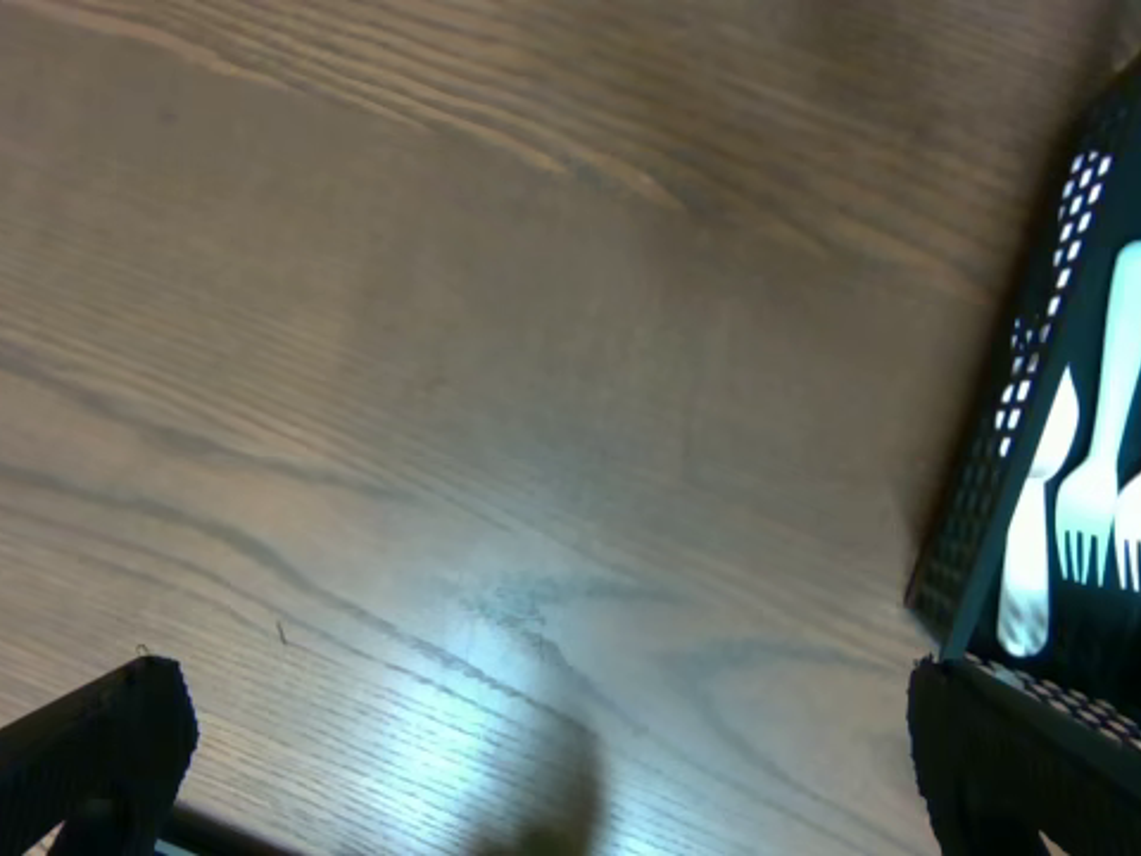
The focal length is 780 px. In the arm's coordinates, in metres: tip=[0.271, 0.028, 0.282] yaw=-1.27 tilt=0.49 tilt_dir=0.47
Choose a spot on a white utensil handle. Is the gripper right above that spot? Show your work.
White utensil handle: pixel (1139, 274)
Spot straight below the gripper: (589, 511)
Gap right in the picture ≈ 0.254 m
Gap up in the picture ≈ 0.115 m
Picture right, in the arm's axes = (cos(yaw), sin(yaw)) = (cos(-1.27), sin(-1.27)) = (0.296, -0.955)
Picture up, in the arm's axes = (-sin(yaw), cos(yaw)) = (0.955, 0.296)
Move = gap right × picture right + gap up × picture up = 0.254 × (0.296, -0.955) + 0.115 × (0.955, 0.296) = (0.185, -0.209) m
Goal = tip + move = (0.271, 0.028) + (0.185, -0.209) = (0.456, -0.181) m
Length of the move = √(0.185² + (-0.209)²) = 0.279 m
Lined up (within 0.02 m)? 0.279 ≥ 0.02, so no
